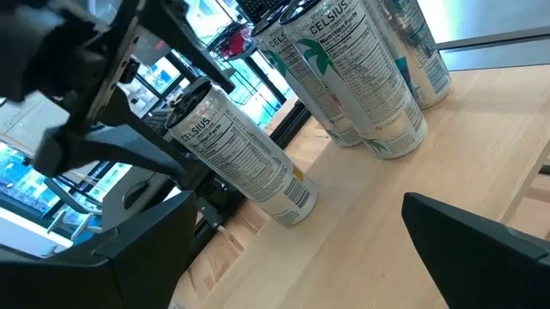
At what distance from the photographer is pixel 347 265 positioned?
22.1 centimetres

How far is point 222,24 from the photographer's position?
3.045m

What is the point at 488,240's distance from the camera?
69mm

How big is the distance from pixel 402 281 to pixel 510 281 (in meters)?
0.139

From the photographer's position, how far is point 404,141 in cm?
24.3

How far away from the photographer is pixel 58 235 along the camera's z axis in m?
2.761

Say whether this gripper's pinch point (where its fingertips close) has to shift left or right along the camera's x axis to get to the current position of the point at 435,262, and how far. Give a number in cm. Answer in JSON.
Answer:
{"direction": "right", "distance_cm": 3.9}

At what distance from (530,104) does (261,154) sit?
213 mm

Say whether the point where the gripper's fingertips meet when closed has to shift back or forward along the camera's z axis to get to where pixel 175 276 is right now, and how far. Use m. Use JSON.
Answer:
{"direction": "back", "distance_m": 0.021}

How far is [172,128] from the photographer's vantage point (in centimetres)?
21.1

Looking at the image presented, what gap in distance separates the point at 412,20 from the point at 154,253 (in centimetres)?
25.1

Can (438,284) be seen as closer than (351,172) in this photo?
Yes

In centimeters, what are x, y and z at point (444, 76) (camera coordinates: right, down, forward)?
(15.4, -7.3, 26.0)

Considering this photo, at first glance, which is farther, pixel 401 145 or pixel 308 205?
pixel 308 205

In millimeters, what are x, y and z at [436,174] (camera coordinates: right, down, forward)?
(125, 16, 223)

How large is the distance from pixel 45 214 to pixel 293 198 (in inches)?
143.55

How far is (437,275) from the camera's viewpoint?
0.088m

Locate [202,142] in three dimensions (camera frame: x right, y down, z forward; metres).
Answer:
(-0.061, -0.009, 0.217)

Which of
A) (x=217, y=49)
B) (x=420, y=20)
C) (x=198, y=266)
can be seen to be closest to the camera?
(x=420, y=20)

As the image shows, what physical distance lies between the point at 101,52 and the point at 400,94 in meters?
0.225

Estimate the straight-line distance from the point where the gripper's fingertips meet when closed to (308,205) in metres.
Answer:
0.180

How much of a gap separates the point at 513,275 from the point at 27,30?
21.7 cm

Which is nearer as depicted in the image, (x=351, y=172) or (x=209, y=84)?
(x=209, y=84)

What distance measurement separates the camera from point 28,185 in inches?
111.22

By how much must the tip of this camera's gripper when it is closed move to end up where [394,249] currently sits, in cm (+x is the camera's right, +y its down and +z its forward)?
(7.4, 5.2, 9.6)

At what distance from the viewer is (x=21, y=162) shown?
9.112ft

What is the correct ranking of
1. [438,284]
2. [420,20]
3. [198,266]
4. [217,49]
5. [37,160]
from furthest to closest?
[217,49] → [198,266] → [420,20] → [37,160] → [438,284]
